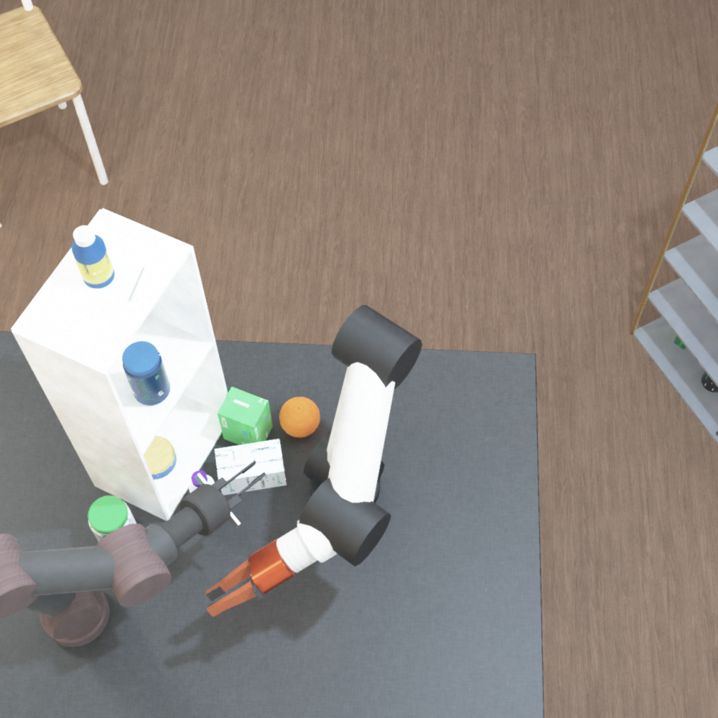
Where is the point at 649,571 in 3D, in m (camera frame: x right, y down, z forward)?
(0.808, 0.590, 3.221)

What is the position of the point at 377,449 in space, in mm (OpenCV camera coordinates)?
(31, 153, 1961)

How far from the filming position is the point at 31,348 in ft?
5.980

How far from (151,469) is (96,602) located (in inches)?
11.85

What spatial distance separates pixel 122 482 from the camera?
87.42 inches

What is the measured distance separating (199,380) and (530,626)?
2.636 feet

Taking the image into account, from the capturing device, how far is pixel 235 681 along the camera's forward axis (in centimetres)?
214.5

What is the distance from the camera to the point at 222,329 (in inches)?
142.40

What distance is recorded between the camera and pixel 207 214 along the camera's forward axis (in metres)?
3.833

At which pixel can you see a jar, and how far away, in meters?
(146, 373), 1.973 meters

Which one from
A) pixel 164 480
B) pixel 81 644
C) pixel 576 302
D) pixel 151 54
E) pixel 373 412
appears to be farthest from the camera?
pixel 151 54

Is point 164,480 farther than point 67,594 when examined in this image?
Yes

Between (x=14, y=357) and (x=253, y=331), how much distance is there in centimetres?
120.3

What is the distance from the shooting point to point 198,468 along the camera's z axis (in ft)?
7.701

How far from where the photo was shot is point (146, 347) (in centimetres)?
198.9

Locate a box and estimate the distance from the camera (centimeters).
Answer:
[243, 457], 228.7 centimeters

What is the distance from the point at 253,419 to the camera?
2.275 m

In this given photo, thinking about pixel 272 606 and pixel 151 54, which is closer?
pixel 272 606

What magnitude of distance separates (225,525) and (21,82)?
1.850 metres
